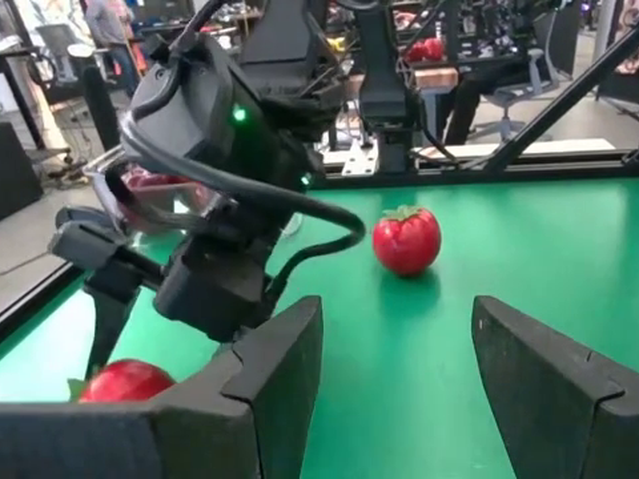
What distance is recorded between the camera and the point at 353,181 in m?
0.651

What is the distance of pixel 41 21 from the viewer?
390.0 centimetres

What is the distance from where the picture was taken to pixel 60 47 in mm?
3956

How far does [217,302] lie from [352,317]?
0.183 meters

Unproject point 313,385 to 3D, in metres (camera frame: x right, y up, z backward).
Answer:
(-0.001, -0.031, -0.092)

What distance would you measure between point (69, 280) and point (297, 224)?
269 mm

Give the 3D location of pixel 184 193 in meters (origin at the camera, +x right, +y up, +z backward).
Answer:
(-0.157, 0.054, -0.525)

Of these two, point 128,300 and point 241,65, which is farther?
point 241,65

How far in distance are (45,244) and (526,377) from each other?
3.268m

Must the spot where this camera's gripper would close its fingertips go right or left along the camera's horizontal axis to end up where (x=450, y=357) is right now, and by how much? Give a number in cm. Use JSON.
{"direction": "right", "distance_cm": 8.2}

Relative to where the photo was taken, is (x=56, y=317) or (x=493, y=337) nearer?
(x=493, y=337)

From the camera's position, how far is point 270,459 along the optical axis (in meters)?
0.066

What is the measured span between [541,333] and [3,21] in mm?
4857

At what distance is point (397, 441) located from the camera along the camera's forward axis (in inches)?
10.80

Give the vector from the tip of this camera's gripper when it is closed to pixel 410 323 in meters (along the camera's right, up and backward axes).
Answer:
(0.059, -0.054, -0.264)

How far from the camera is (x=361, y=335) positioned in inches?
14.50

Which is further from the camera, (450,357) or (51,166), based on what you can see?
(51,166)

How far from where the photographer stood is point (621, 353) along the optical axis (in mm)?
304

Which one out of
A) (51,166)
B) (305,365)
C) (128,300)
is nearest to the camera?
(305,365)

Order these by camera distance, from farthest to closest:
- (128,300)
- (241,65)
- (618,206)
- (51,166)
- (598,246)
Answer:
(51,166) → (618,206) → (598,246) → (241,65) → (128,300)

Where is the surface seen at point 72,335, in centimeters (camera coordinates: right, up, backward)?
(-23.2, -9.2, -43.0)

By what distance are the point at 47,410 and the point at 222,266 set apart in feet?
0.698

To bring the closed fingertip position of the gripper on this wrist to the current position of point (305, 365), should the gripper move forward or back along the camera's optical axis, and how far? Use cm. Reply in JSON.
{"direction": "back", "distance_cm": 2.3}

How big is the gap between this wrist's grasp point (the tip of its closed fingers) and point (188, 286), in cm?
15.0

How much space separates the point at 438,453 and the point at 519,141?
1.510 feet

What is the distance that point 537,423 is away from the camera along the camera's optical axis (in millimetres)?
71

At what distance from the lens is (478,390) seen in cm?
29.7
